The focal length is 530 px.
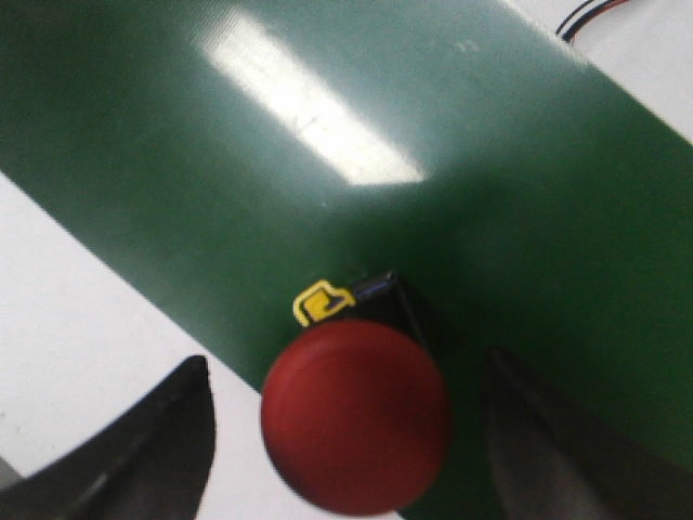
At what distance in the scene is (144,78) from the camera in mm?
183

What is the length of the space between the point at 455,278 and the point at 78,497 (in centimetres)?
13.0

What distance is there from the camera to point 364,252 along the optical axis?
6.96 inches

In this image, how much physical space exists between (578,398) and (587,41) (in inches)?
5.89

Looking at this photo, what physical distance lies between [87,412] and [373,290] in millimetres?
185

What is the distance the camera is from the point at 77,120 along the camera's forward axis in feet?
0.612

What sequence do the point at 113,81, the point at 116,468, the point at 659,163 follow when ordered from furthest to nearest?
1. the point at 113,81
2. the point at 659,163
3. the point at 116,468

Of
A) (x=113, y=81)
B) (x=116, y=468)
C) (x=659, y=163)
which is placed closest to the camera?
(x=116, y=468)

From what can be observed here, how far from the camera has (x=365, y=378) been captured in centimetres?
10.7

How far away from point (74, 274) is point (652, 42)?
285 millimetres

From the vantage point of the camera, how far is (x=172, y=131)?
18.3cm

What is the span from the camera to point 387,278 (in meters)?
0.172

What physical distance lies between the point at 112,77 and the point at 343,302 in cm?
11.1

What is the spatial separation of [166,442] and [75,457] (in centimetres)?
1.4

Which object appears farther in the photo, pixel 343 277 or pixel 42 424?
pixel 42 424

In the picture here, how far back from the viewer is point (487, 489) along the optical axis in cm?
17.7

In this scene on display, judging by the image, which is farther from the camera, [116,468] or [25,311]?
[25,311]

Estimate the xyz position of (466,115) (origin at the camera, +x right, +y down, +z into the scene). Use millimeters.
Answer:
(39, -42, 170)

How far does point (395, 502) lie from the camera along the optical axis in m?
0.110

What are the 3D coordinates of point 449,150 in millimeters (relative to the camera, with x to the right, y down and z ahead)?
(34, -31, 171)

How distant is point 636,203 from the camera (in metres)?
0.165

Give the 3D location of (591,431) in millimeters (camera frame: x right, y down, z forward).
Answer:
(37, 28, 80)

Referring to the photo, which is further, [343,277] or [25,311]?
[25,311]
